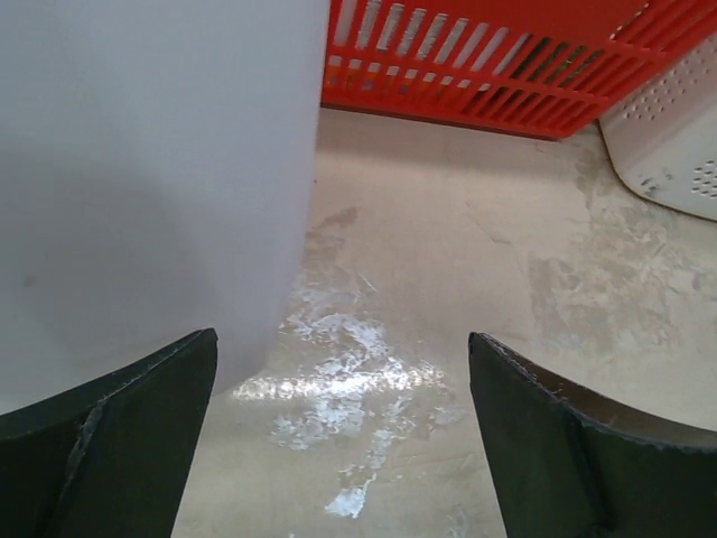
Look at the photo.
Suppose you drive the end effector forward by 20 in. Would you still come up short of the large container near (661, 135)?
no

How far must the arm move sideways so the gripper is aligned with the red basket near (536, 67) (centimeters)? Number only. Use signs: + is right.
+13.5

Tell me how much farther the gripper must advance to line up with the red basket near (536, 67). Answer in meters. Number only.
0.243

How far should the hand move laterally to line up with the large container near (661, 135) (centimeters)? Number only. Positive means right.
+26.6

